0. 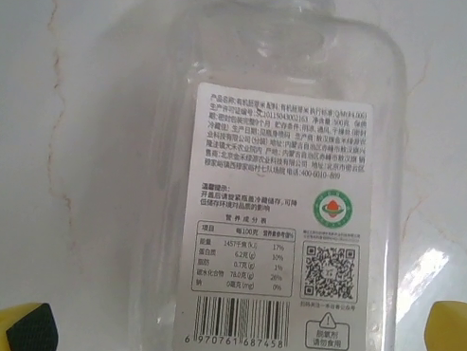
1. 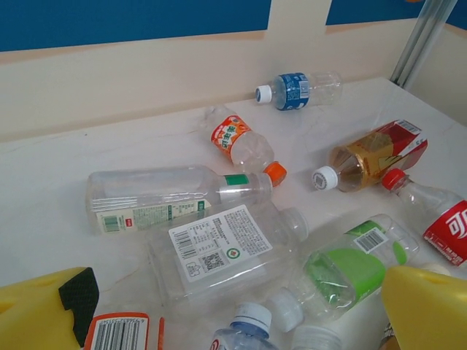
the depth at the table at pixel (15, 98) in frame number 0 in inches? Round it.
6 in, roughly.
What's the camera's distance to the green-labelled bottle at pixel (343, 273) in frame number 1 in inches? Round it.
Approximately 10 in.
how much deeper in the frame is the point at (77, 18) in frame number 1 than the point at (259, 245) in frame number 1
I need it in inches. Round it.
4 in, approximately.
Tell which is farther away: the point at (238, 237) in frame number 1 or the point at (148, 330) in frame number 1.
That would be the point at (238, 237) in frame number 1.
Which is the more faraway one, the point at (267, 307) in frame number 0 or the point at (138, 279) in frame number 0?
I think the point at (138, 279) in frame number 0.
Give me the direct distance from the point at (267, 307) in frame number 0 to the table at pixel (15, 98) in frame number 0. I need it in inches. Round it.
Around 5 in.
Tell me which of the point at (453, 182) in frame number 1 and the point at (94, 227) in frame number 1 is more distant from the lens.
That's the point at (453, 182) in frame number 1.
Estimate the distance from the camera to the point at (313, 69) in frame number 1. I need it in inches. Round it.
Approximately 23 in.
